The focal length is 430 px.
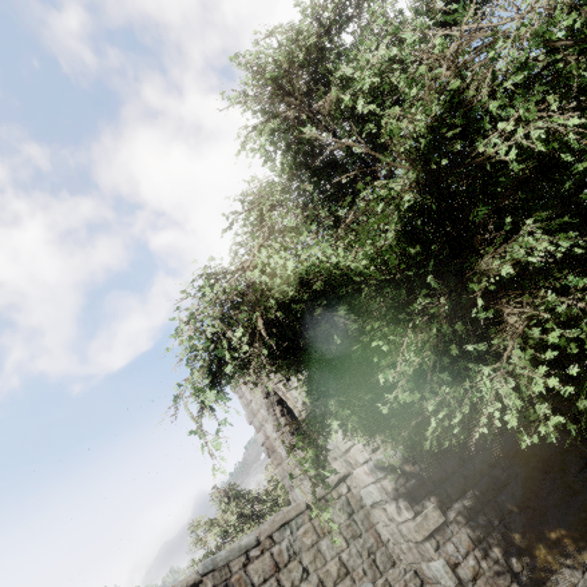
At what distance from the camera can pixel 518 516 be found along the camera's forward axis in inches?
348

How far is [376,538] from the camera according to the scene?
9.13 m

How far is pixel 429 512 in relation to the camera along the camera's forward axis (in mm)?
8370

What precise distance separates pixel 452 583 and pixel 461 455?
98.3 inches

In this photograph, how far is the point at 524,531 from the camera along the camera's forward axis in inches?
343

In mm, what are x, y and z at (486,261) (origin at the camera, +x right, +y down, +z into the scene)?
(1798, -297, 3948)

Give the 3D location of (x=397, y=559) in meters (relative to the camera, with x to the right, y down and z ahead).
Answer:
(2.24, 5.66, 9.00)

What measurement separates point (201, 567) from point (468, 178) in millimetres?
8140

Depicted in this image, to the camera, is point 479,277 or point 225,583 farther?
point 225,583

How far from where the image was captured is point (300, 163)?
20.9 ft

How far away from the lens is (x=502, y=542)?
334 inches

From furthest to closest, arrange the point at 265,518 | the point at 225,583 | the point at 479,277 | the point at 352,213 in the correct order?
the point at 265,518
the point at 225,583
the point at 352,213
the point at 479,277

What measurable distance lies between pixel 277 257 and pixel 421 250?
4.47 feet

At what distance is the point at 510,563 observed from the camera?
828 centimetres

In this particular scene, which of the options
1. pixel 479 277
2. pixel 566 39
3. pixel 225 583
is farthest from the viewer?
pixel 225 583

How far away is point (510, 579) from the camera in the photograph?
26.6 ft

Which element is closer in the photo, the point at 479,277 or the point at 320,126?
the point at 479,277

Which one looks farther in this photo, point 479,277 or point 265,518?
point 265,518

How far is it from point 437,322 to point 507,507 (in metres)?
7.41

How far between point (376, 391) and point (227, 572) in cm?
496

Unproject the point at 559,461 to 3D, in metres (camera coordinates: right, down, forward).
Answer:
(6.26, 3.95, 9.87)

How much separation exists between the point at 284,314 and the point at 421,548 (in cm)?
620

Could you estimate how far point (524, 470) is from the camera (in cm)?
951
